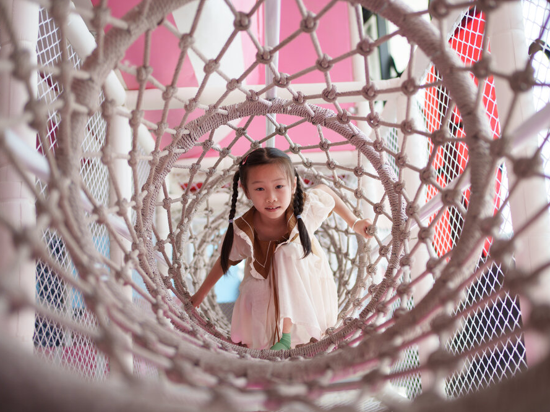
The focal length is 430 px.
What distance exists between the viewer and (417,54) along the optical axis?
108 cm

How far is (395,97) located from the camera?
128 centimetres

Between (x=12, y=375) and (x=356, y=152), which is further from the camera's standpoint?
(x=356, y=152)

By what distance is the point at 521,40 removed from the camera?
2.30ft

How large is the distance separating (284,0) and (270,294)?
134cm

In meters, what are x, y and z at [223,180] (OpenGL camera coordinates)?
(-0.16, 0.08, -1.36)

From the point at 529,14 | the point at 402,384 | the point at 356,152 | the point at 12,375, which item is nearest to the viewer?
the point at 12,375

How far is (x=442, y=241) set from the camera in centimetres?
135

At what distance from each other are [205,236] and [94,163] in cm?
64

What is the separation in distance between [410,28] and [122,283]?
0.60m

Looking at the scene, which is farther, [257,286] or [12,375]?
[257,286]

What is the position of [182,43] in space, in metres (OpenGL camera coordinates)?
(-0.14, 0.26, -0.68)

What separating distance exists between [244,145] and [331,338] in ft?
3.86

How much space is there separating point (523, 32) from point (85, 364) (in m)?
1.15

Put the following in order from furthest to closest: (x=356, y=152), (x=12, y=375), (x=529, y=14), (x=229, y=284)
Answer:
(x=229, y=284)
(x=356, y=152)
(x=529, y=14)
(x=12, y=375)

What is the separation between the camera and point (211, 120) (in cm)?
102

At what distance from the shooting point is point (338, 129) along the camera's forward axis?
3.39ft

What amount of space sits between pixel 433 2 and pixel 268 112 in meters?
0.55

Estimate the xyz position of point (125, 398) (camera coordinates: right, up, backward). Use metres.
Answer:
(-0.10, -0.13, -0.29)

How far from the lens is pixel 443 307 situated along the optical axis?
0.55 metres

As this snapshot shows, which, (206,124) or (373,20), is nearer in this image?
(206,124)

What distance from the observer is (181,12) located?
126cm

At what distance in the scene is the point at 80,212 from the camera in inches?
21.1
